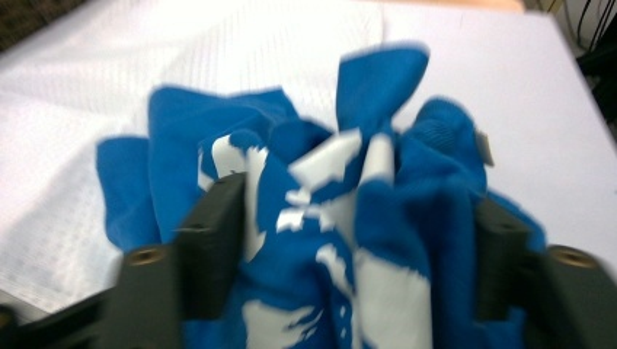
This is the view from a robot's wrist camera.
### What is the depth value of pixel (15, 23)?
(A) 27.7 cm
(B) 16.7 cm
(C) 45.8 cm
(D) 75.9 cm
A

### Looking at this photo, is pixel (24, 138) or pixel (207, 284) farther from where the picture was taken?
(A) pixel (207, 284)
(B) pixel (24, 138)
B

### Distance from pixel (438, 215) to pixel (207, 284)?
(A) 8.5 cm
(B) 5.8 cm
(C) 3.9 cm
B

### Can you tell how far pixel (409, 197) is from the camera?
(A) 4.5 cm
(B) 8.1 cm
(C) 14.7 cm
B

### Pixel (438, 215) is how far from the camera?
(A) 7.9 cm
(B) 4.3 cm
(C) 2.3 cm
A

